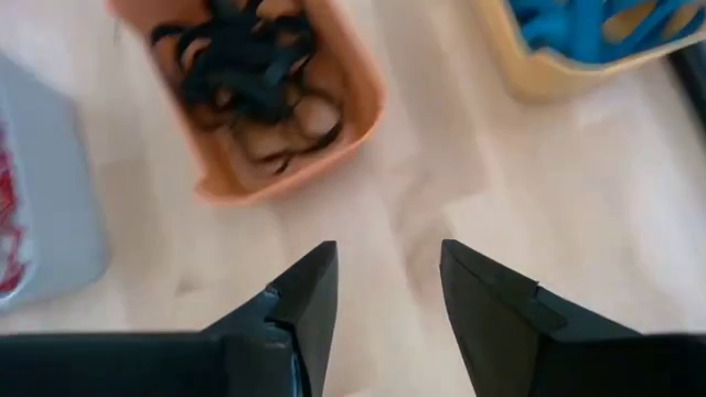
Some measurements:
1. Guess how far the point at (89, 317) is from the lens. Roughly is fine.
30 centimetres
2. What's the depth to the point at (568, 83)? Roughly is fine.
27 centimetres
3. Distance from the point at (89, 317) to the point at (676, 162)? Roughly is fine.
52 centimetres
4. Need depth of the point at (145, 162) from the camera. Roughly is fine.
32 centimetres
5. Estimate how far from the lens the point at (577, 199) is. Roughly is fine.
31 centimetres
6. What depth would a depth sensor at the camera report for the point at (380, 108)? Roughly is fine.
24 centimetres
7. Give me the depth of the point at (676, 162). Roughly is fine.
31 centimetres
